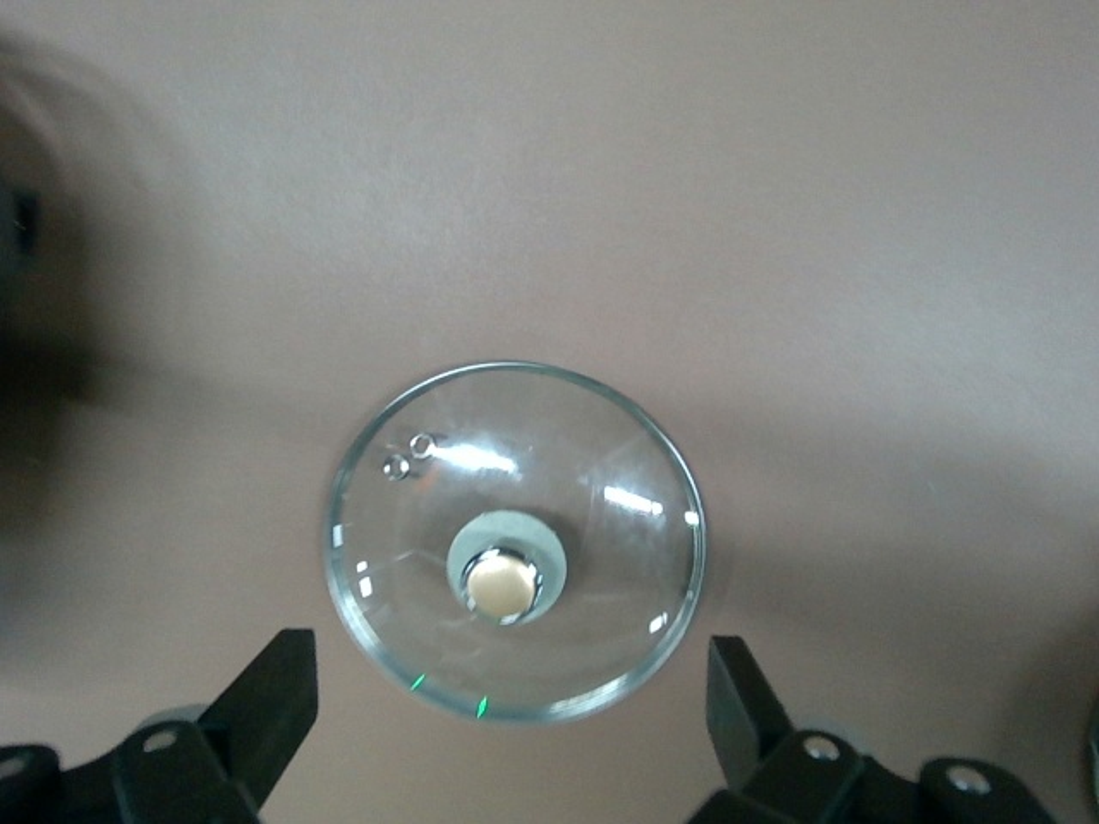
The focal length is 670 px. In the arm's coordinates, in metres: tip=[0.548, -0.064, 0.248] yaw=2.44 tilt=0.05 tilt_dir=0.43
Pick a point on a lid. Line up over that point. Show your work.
Lid: at (593, 515)
Where the gripper would land: (548, 463)
Gap right in the picture ≈ 0.028 m
Gap up in the picture ≈ -0.035 m
Picture right, in the arm's axes = (cos(yaw), sin(yaw)) = (cos(2.44), sin(2.44)) = (-0.764, 0.645)
Picture up, in the arm's axes = (-sin(yaw), cos(yaw)) = (-0.645, -0.764)
Move = gap right × picture right + gap up × picture up = 0.028 × (-0.764, 0.645) + (-0.035) × (-0.645, -0.764) = (0.001, 0.045) m
Goal = tip + move = (0.548, -0.064) + (0.001, 0.045) = (0.549, -0.019) m
Distance to move = √(0.001² + 0.045²) = 0.045 m
Lined up before the move (within 0.02 m)? 0.045 ≥ 0.02, so no
